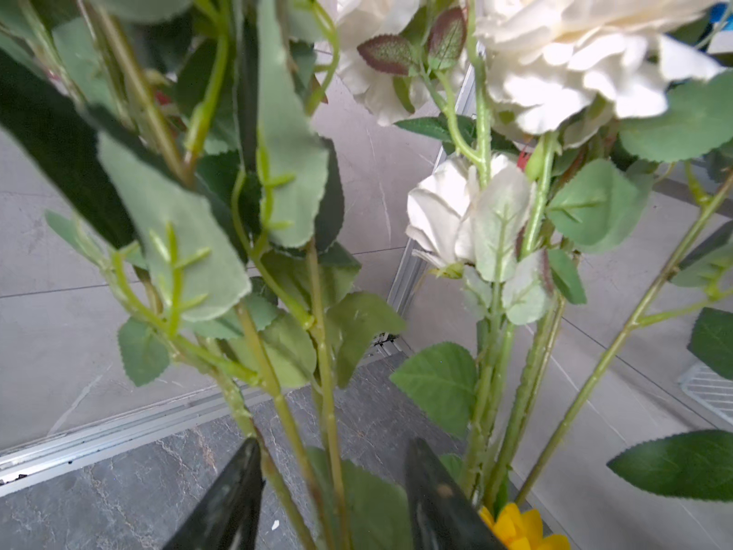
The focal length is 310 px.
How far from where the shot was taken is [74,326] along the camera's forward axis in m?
0.331

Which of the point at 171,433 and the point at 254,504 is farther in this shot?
the point at 171,433

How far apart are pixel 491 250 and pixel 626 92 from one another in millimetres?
58

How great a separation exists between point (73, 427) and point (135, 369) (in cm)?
47.8

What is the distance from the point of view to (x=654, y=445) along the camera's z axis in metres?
0.162

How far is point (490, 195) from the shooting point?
0.121 meters

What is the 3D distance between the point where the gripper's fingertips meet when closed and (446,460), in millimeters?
98

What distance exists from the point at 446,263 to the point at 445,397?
59 mm

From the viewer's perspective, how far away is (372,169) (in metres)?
0.446

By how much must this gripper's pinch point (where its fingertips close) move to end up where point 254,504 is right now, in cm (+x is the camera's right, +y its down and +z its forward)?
(-2.0, 0.3, -2.0)

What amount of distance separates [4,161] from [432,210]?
0.354 metres

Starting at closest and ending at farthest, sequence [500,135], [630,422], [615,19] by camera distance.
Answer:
[615,19] < [500,135] < [630,422]

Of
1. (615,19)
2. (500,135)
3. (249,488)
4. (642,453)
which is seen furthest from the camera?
(642,453)

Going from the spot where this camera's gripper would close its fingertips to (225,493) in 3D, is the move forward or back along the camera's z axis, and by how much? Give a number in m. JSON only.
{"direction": "back", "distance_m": 0.029}

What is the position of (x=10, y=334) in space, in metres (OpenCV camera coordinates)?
(-0.389, 0.061, 0.298)

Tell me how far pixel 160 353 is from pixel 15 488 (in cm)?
42.6

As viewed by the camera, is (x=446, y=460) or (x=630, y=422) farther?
(x=630, y=422)

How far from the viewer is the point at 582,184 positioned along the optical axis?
0.121 meters

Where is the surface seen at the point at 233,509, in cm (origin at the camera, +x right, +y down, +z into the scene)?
(-2.8, 4.6, 6.2)

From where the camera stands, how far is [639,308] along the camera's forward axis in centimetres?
15.2

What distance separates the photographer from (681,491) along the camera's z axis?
146 mm

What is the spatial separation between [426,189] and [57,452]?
1.705 ft

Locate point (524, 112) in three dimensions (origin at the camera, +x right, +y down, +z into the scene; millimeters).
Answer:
(56, -55, 117)

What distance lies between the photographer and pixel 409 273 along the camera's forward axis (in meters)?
0.598

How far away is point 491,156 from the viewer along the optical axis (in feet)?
0.446

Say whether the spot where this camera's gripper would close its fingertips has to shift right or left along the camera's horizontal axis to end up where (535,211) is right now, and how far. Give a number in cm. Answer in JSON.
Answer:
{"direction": "right", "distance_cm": 7.0}
